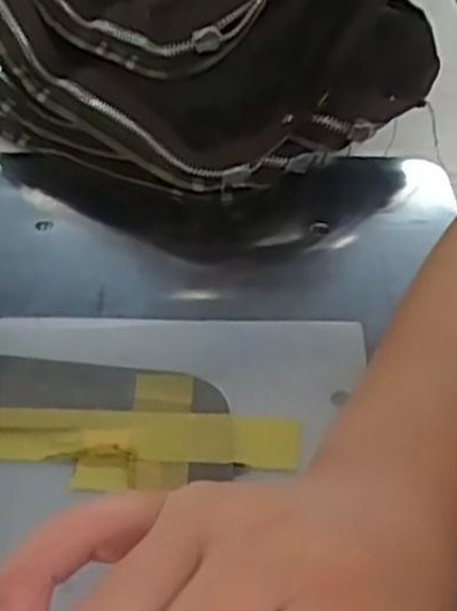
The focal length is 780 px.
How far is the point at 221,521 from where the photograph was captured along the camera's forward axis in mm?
177

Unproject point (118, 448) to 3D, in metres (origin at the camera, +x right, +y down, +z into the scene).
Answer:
(-0.044, 0.057, 0.311)

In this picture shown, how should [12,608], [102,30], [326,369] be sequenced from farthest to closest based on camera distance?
1. [102,30]
2. [326,369]
3. [12,608]

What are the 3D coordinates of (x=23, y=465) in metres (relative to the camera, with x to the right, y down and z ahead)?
(-0.082, 0.064, 0.308)

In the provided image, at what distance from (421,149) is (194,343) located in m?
0.210

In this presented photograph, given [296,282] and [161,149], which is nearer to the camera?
[161,149]

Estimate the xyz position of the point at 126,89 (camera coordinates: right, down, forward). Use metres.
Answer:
(-0.055, -0.116, 0.419)

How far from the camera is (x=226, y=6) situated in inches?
17.00

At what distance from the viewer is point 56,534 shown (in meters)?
0.172

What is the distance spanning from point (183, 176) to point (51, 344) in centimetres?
11.7

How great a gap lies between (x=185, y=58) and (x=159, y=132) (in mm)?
39

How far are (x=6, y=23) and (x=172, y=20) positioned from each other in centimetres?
12.7

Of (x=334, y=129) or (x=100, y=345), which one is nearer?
(x=100, y=345)

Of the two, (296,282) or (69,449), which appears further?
(296,282)

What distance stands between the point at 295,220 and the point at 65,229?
0.430ft

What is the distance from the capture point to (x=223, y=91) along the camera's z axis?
0.404 m

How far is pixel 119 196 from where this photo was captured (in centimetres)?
45.5

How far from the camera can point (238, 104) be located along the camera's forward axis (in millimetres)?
405

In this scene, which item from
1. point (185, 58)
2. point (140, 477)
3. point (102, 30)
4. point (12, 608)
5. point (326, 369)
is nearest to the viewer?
point (12, 608)

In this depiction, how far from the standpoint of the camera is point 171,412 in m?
0.326

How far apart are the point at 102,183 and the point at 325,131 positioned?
133 mm

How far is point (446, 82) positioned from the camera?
56.6 cm

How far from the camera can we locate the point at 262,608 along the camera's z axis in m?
0.154
